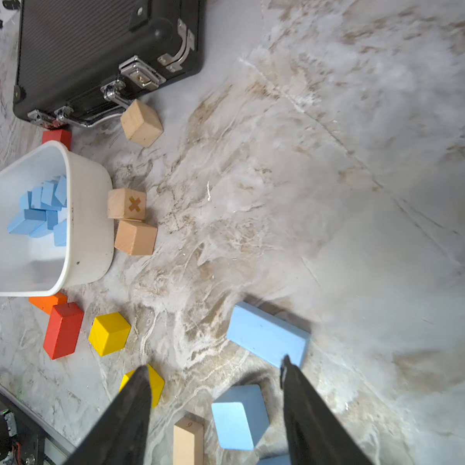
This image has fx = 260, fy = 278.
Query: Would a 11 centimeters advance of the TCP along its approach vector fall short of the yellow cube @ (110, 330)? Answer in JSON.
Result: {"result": true}
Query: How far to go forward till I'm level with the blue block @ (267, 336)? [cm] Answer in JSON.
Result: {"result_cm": 8.1}
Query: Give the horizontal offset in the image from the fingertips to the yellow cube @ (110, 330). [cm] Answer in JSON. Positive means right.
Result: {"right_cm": -11.8}
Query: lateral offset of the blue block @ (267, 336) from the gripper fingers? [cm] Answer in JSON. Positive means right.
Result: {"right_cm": 3.7}
